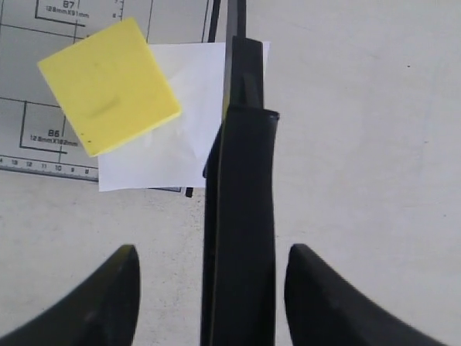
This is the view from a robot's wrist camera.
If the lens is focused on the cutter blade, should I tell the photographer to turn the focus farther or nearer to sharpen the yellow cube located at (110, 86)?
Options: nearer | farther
farther
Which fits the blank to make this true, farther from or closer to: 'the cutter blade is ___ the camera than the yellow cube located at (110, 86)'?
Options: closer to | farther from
closer to
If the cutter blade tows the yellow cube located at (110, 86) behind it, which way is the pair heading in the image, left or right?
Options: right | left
right
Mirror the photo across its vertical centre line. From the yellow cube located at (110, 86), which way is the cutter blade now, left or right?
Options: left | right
left
